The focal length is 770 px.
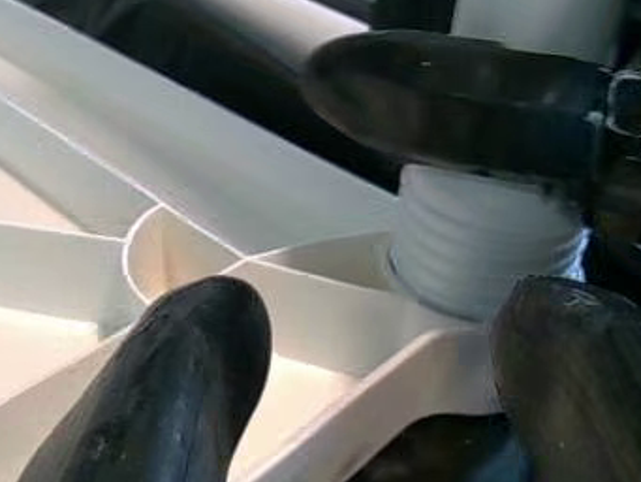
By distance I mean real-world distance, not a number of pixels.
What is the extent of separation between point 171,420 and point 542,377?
0.043 meters

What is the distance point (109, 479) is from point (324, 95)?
0.113 m

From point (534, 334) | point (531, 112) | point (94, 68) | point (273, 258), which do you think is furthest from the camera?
point (94, 68)

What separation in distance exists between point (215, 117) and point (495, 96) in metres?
0.121

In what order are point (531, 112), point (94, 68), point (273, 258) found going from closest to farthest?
point (531, 112), point (273, 258), point (94, 68)

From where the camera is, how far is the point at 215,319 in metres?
0.087

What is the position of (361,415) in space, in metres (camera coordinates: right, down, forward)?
(0.009, 0.036, 0.159)

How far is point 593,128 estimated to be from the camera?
136 millimetres

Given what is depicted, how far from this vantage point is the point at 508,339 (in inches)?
3.93

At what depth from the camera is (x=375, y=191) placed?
0.692ft

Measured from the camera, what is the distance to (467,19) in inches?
6.21

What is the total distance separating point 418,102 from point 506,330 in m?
0.060

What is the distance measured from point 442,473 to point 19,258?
111mm

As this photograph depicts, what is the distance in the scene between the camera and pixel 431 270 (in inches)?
6.91

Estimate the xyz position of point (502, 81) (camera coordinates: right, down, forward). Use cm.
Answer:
(3.3, -2.9, 14.0)

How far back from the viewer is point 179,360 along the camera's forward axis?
76mm

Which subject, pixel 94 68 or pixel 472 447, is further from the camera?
pixel 94 68

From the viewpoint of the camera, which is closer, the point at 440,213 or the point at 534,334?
the point at 534,334

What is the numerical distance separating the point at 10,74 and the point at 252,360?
0.838 ft

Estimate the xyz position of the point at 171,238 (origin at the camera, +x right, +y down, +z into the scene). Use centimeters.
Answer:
(-3.9, -0.1, 20.4)

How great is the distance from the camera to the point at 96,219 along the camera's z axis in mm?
222

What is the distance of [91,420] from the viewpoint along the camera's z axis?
68mm

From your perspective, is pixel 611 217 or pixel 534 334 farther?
pixel 611 217
